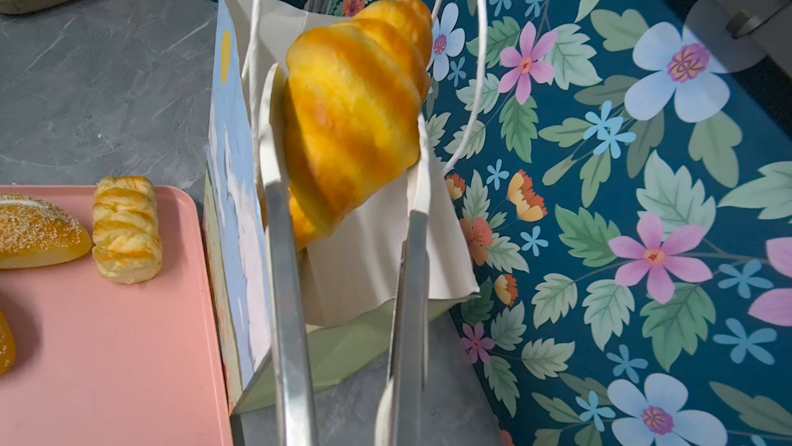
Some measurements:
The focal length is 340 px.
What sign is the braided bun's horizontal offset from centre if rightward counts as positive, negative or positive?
negative
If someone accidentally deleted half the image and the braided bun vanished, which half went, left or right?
left
